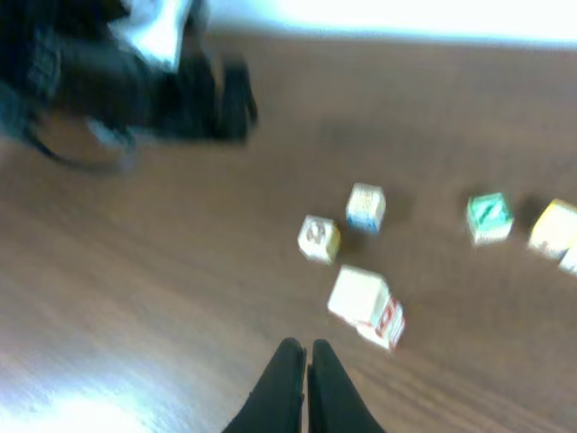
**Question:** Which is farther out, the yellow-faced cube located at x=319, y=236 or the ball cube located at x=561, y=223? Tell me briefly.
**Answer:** The yellow-faced cube is further.

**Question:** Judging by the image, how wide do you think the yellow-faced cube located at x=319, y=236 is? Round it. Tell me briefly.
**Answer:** Probably around 4 centimetres.

